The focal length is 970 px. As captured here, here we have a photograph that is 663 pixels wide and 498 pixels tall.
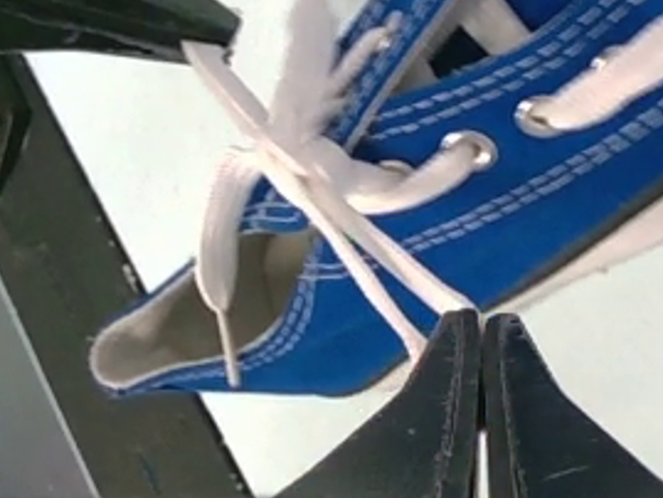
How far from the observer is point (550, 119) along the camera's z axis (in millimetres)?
168

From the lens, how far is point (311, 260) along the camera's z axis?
0.712 feet

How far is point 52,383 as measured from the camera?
1.703ft

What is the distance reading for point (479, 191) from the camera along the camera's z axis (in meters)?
0.19

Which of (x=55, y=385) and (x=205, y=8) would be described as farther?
(x=55, y=385)

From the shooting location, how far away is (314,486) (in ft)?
0.28

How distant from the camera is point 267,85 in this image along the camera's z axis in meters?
0.33

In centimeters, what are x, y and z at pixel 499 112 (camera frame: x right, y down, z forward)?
(3.1, -2.5, 17.3)

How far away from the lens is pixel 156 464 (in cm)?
44.2

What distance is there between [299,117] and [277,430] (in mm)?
193

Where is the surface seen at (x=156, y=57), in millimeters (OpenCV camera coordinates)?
(-41, -46, 241)

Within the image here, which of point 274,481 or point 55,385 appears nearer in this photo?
point 274,481

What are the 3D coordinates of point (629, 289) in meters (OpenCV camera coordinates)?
(0.071, 0.010, 0.222)

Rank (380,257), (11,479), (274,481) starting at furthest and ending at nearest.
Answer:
(11,479) > (274,481) > (380,257)

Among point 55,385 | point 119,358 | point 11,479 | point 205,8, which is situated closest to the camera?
point 205,8

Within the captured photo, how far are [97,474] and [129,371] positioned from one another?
0.823 feet

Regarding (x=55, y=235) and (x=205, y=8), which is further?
(x=55, y=235)

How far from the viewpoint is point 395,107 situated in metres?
0.18

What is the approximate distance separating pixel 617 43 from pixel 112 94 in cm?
29.5

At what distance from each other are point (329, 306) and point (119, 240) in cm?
23.9

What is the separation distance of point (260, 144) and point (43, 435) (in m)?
0.40

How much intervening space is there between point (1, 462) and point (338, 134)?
487mm

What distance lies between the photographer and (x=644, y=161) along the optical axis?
0.18 m
